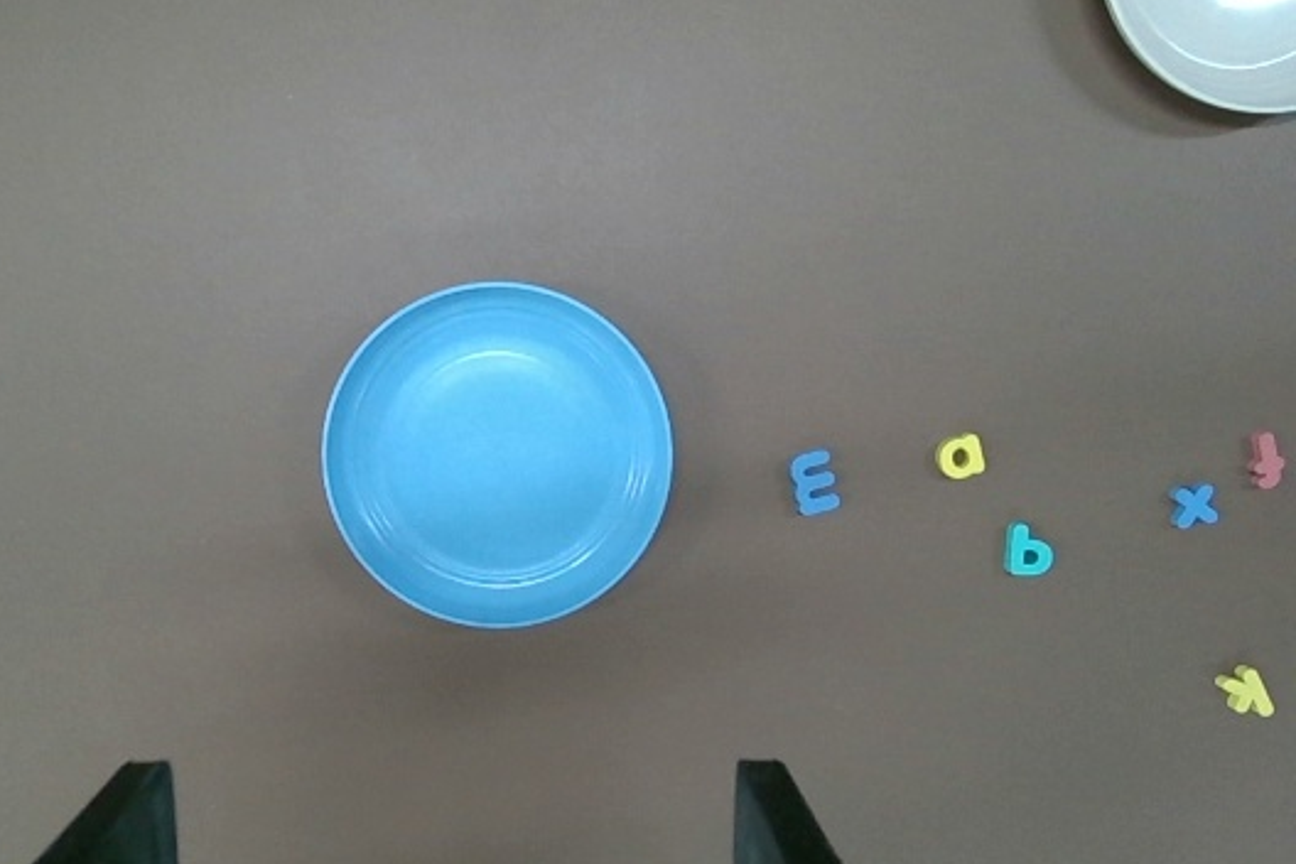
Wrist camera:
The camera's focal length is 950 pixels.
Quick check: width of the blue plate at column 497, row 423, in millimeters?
195 mm

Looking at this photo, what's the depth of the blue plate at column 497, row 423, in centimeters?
55.2 cm

